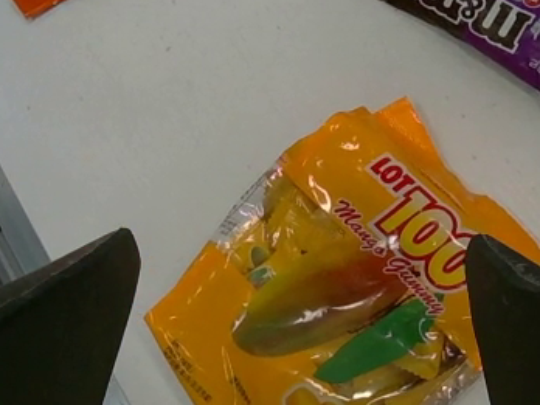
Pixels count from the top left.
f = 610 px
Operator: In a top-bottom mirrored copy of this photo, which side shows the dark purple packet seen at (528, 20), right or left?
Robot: Right
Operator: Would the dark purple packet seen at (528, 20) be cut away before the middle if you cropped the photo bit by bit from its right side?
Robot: Yes
